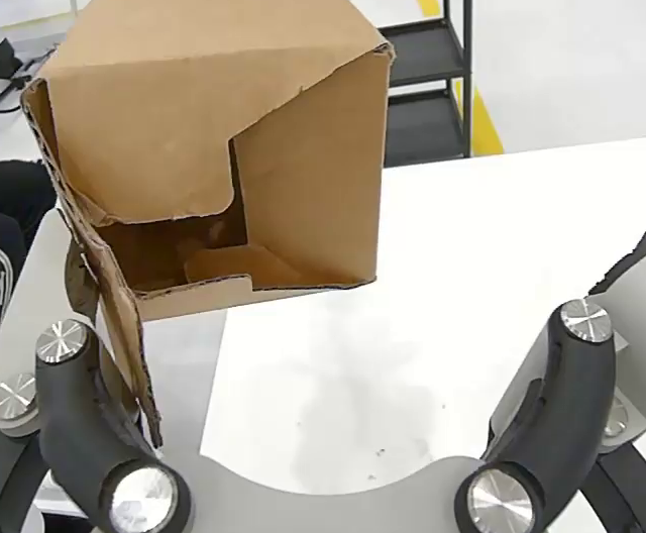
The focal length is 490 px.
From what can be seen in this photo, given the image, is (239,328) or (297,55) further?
(239,328)

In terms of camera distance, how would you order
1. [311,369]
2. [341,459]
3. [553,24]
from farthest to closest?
[553,24], [311,369], [341,459]

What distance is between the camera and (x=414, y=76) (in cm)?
116.5

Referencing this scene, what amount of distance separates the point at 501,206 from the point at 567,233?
0.080 metres

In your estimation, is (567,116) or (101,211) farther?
(567,116)

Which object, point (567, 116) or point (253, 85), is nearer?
point (253, 85)

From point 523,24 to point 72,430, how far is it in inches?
95.61

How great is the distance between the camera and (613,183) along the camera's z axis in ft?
1.744

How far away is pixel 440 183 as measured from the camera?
59.7cm

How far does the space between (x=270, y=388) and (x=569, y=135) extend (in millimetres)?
1481

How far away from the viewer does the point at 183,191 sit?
0.121 metres

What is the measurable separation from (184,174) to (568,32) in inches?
91.61

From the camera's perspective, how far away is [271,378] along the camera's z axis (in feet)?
1.617

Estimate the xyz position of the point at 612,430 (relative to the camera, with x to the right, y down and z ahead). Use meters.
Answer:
(0.046, 0.028, 0.082)

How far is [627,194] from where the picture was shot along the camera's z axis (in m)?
0.520

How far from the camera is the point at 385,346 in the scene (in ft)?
1.594

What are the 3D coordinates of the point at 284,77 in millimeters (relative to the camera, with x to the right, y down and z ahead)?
(-12, -43, 110)

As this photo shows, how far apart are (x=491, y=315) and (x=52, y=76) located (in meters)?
0.445

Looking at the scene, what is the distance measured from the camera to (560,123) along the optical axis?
1.608 m

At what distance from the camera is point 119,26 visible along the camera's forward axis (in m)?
0.118

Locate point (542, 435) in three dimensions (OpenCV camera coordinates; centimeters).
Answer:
(2.9, 2.4, 7.0)

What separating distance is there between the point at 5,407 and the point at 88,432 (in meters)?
0.021

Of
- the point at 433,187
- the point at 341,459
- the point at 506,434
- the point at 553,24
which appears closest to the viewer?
the point at 506,434
